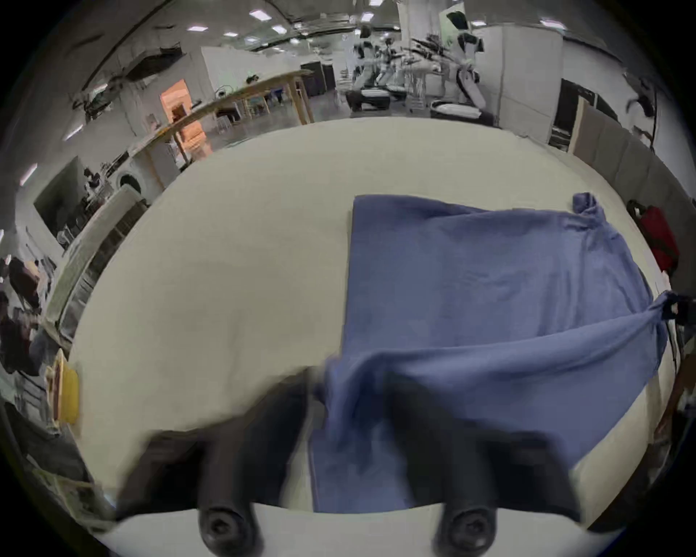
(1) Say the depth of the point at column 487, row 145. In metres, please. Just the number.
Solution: 0.424
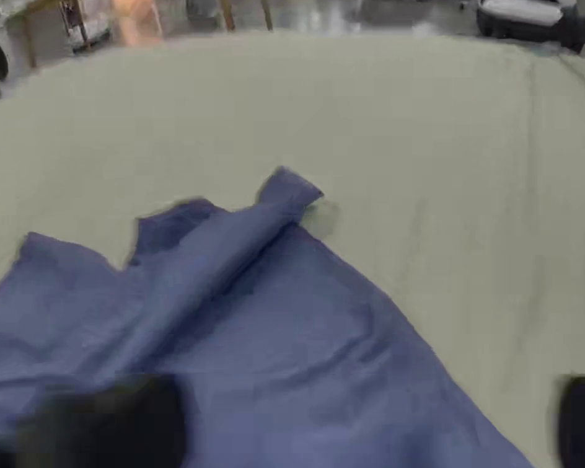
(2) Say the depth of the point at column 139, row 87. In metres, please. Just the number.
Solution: 0.590
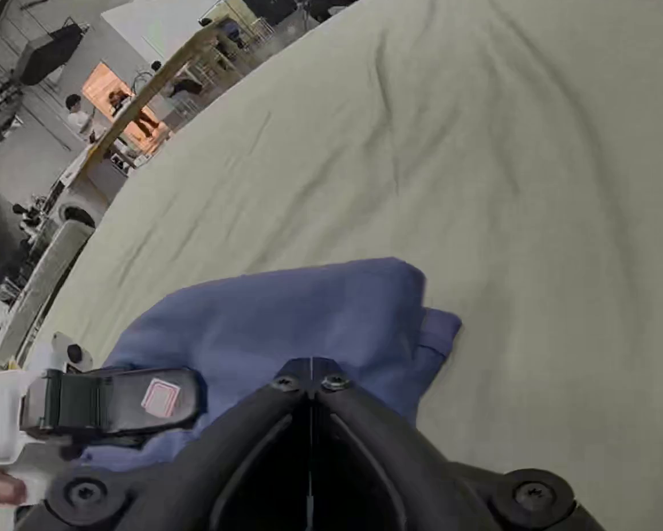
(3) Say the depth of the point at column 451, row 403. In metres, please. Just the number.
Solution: 0.123
